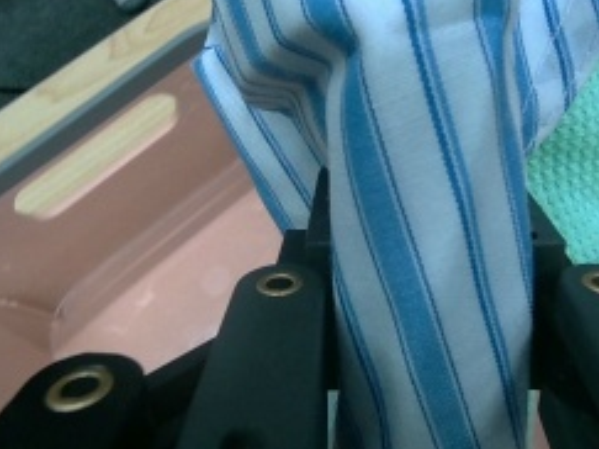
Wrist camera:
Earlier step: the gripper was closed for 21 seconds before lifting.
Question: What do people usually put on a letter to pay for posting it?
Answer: A postage stamp

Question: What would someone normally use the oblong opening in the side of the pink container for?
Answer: Holding and carrying it

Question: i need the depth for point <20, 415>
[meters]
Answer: 0.06 metres

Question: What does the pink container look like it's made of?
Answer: It looks like it's made of smooth plastic.

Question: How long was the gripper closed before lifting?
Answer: 21 seconds

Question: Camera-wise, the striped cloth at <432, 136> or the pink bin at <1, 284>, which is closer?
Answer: the striped cloth

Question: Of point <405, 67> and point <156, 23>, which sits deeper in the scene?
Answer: point <156, 23>

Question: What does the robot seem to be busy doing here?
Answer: Picking up or moving a cloth

